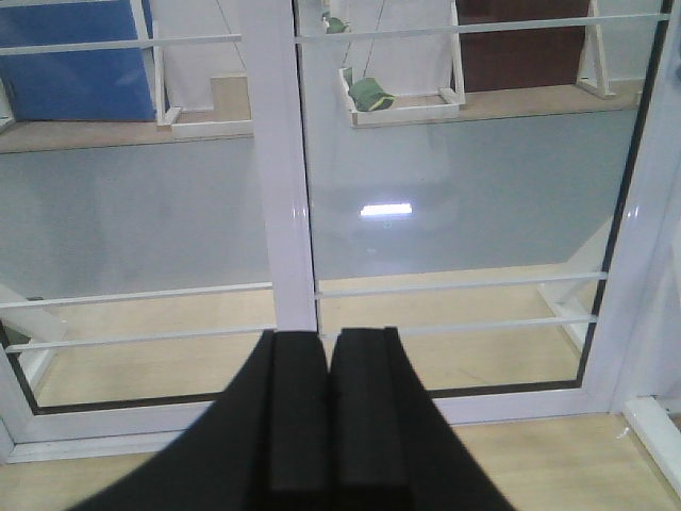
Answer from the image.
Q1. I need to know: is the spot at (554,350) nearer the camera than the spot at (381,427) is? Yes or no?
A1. No.

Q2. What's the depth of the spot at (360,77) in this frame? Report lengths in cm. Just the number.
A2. 81.7

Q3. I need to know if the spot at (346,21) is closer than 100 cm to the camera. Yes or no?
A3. Yes.

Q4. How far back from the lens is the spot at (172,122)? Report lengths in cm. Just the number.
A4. 83.8

